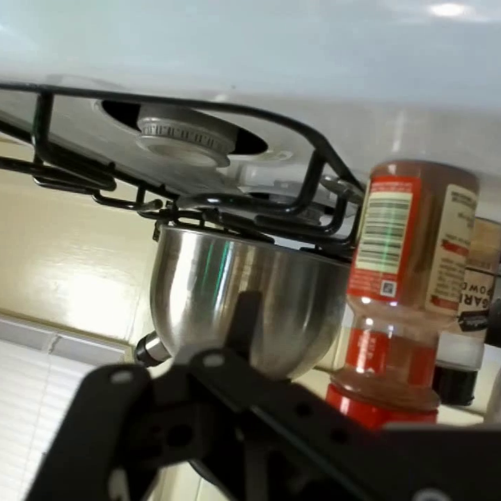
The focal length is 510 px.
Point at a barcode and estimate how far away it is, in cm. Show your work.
Position in the image: (378, 255)
Edges: (375, 271), (390, 191)
Size in pixels = √((390 − 375)² + (271 − 191)²) = 81 px
Actual size ≈ 3.1 cm
Distance from the camera = focal length × actual size ÷ size in pixels = 510 × 3.1 ÷ 81 = 19.5 cm
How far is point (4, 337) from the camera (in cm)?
106.9
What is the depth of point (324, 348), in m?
0.487
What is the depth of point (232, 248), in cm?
42.6
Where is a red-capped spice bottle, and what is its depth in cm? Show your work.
Position in the image: (419, 209)
Edges: (348, 284), (458, 305)
Size in pixels = √((458 − 348)² + (305 − 284)²) = 112 px
Actual size ≈ 4.3 cm
Distance from the camera = focal length × actual size ÷ size in pixels = 510 × 4.3 ÷ 112 = 19.6 cm
